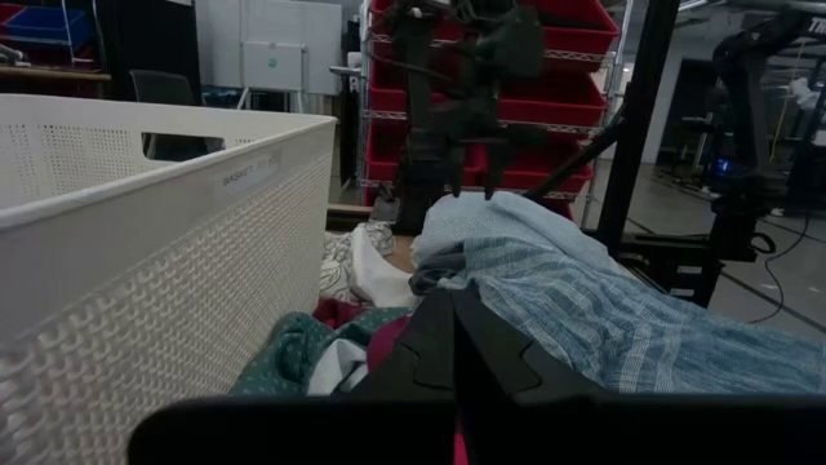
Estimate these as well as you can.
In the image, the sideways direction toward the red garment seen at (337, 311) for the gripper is left.
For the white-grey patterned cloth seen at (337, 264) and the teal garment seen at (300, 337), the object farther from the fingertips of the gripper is the white-grey patterned cloth.
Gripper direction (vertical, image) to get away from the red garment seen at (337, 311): up.
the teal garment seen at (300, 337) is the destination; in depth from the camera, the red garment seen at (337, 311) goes closer
